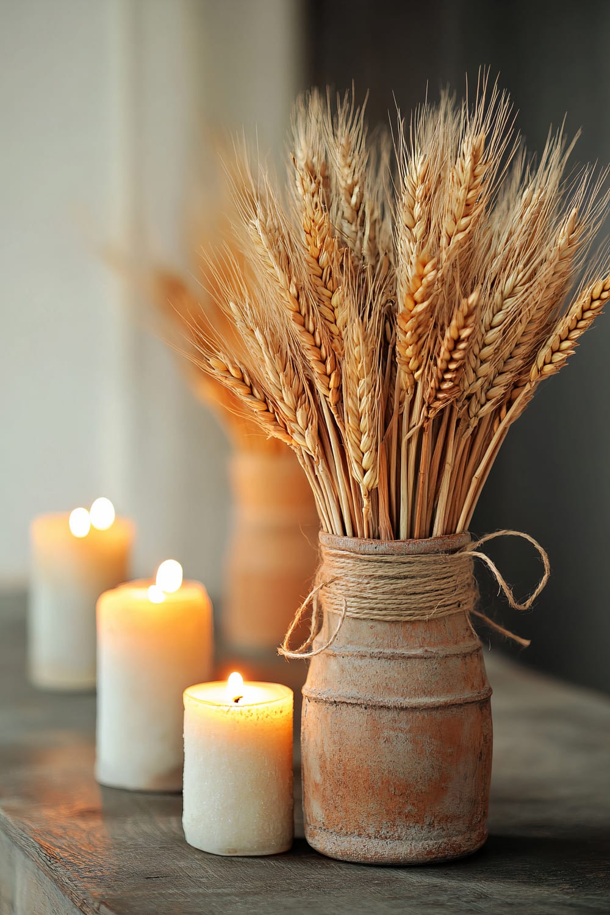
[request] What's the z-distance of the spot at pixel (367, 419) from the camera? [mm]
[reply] Approximately 940 millimetres.
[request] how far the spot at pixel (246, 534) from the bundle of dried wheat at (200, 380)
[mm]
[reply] Approximately 147 millimetres.
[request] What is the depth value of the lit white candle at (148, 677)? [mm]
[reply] Approximately 1149 millimetres.
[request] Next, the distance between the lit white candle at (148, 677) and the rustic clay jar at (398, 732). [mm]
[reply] Approximately 233 millimetres.
